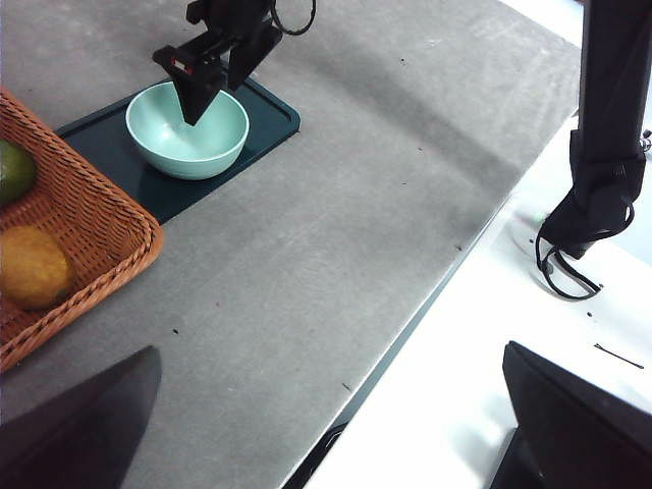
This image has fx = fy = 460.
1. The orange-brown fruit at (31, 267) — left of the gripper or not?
Yep
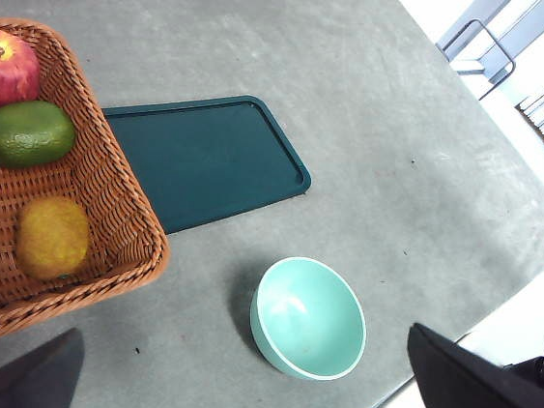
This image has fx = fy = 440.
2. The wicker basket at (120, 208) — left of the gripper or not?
Yep
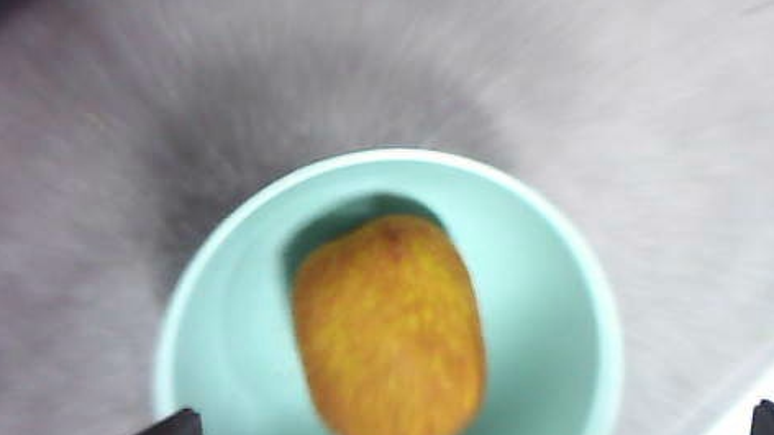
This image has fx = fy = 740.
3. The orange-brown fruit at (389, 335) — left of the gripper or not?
Yep
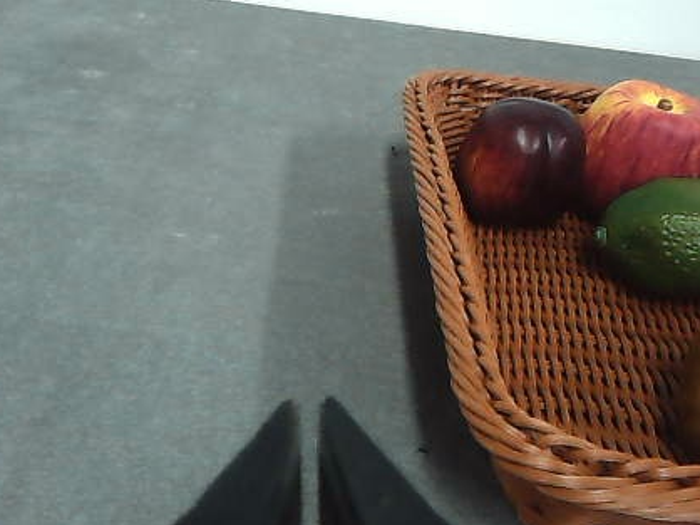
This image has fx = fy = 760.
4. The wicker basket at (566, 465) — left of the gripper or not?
Nope
